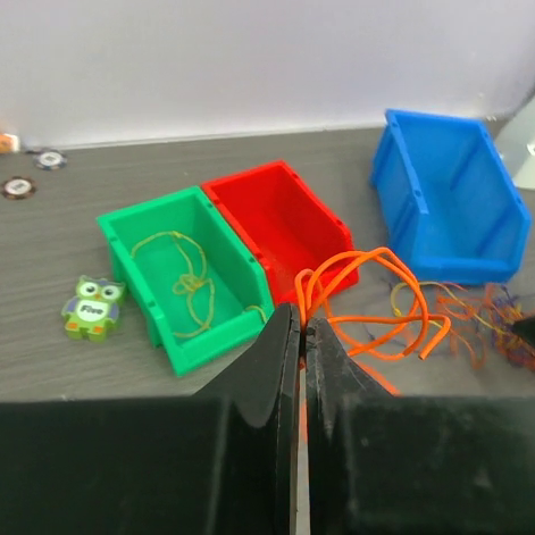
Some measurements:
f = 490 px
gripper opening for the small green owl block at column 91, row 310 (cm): 5.4
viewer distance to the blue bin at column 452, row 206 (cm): 76.0
